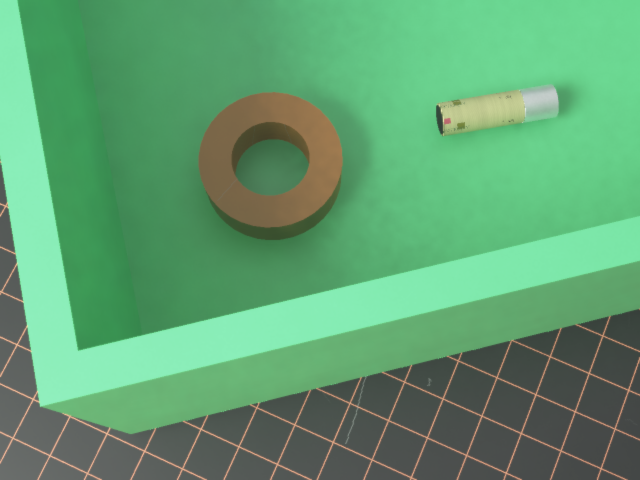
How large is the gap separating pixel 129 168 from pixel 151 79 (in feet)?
0.14

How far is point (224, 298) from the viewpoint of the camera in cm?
37.3

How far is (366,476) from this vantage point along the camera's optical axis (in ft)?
1.18

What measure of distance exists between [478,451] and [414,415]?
0.03 metres

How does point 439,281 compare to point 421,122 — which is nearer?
point 439,281

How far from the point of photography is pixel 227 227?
0.38 meters

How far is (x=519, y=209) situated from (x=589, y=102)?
0.06 metres

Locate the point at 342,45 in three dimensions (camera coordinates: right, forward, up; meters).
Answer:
(0.010, 0.404, 0.087)

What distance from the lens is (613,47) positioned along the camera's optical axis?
1.323 feet

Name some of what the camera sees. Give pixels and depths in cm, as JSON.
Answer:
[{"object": "battery", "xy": [497, 110], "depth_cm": 38.1}]

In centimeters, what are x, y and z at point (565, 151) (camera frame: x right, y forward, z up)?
(10.5, 39.0, 3.8)

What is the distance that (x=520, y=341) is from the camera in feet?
1.22

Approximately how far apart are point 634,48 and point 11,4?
266 mm

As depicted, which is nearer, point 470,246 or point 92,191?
point 92,191

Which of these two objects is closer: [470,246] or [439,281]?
[439,281]

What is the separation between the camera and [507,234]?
14.97 inches

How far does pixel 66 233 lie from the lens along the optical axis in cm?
27.1

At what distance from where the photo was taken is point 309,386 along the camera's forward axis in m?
0.35
